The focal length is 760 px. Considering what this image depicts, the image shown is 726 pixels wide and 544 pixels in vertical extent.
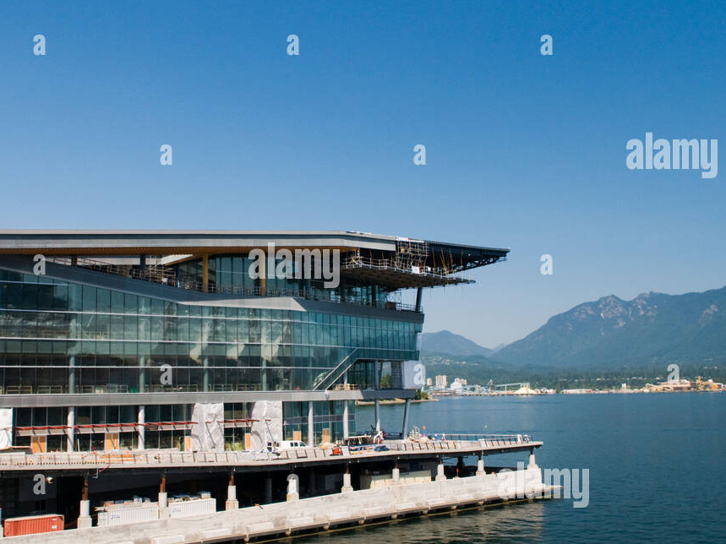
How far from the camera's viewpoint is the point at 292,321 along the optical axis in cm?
7943

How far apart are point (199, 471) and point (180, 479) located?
4.62 m

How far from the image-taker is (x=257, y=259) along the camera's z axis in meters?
78.8

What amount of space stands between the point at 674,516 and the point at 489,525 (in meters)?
18.8

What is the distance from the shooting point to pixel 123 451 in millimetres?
66095

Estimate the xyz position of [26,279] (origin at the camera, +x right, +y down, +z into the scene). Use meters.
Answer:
(-29.81, 0.61, 64.90)

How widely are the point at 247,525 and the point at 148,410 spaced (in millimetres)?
17497

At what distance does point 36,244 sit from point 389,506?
1561 inches

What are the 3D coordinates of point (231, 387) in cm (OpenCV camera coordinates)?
(-1318, 1161, 7498)

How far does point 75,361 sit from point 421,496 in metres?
35.0

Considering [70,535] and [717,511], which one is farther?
[717,511]

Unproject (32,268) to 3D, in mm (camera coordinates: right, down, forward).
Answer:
(-29338, -367, 65109)

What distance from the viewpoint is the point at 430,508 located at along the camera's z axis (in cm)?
7314

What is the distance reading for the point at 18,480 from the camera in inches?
2380

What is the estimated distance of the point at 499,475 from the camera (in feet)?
264

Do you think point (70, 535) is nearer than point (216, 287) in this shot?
Yes

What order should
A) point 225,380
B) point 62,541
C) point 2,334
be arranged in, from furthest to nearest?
point 225,380
point 2,334
point 62,541

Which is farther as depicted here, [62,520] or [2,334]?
[2,334]

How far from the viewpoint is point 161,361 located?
234 ft

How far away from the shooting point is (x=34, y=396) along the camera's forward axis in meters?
64.0

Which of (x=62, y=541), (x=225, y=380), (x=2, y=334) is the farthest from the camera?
(x=225, y=380)

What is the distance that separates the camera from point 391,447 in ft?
258

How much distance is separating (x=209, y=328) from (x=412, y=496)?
2553cm
